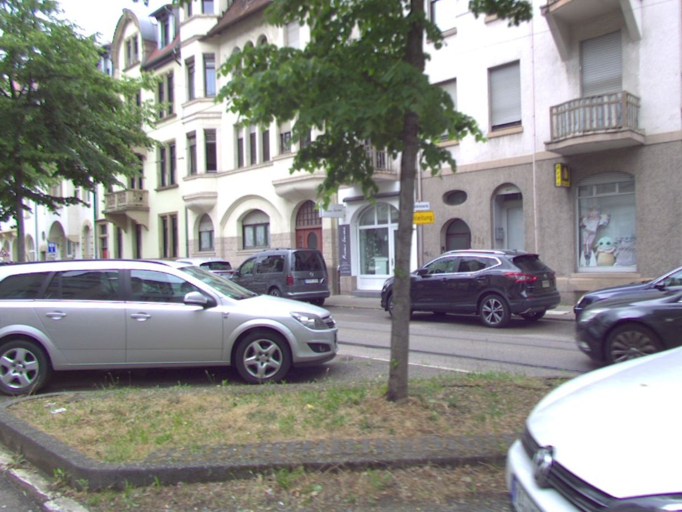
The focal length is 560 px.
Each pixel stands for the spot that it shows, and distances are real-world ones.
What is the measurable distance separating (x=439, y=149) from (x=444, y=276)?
7871 mm

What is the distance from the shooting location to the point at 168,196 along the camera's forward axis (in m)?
31.3

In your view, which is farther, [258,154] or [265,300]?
[258,154]

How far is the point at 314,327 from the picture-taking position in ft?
22.1

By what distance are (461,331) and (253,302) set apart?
550cm

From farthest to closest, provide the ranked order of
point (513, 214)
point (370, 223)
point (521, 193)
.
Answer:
point (370, 223) > point (521, 193) > point (513, 214)

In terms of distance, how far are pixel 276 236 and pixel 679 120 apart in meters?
16.0

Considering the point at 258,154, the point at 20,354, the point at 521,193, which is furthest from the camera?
the point at 258,154

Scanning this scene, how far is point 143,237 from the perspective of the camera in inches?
1323

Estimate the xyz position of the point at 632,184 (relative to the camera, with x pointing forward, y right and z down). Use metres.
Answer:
(13.78, 7.45, -1.76)

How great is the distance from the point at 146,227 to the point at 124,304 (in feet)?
91.6

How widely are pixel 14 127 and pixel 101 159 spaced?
68.3 inches

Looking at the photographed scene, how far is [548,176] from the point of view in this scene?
14.9 m

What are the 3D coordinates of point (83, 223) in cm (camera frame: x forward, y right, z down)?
(4031, -1754, -213)

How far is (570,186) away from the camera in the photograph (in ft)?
47.3

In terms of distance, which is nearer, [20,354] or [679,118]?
[20,354]

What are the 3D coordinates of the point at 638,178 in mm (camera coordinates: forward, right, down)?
(13139, 7256, -1837)

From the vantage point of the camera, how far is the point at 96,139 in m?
13.6

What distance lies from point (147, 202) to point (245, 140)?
9.98 metres

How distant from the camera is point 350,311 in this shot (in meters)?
15.7

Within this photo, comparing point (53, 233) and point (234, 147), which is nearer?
point (234, 147)

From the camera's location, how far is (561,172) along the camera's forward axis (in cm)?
1400

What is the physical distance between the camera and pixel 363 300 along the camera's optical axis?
18868 mm
